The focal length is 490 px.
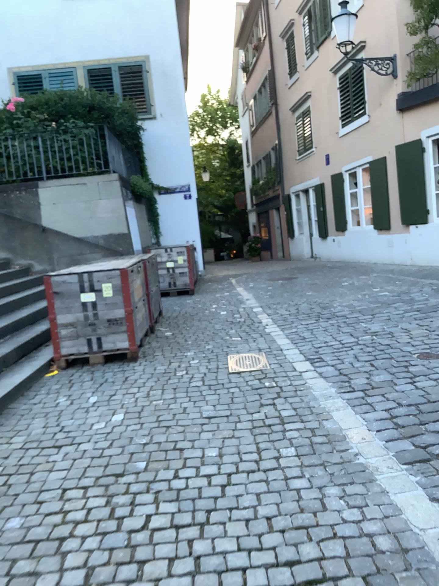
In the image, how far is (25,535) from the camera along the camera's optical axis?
2.19 meters

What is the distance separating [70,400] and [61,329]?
3.71 ft

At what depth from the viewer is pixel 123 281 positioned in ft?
15.9

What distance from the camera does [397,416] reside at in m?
2.96

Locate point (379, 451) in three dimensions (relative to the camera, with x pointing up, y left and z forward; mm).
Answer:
(-878, -861, 2625)

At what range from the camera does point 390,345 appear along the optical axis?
438cm

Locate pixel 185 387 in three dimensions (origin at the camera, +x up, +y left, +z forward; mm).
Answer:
(-807, 268, 3959)

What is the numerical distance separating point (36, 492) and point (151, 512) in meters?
0.69

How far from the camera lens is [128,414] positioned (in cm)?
348

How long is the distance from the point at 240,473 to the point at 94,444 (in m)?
1.02

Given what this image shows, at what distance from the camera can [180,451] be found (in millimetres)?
2854

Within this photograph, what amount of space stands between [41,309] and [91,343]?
63 cm

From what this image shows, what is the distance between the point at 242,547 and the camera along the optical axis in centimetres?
198

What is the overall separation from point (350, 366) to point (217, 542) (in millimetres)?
2311

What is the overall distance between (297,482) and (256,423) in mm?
759

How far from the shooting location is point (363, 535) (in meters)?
1.97

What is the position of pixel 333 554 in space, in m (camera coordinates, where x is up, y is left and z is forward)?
(-1.02, -0.44, 1.88)

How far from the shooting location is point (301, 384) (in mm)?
3770
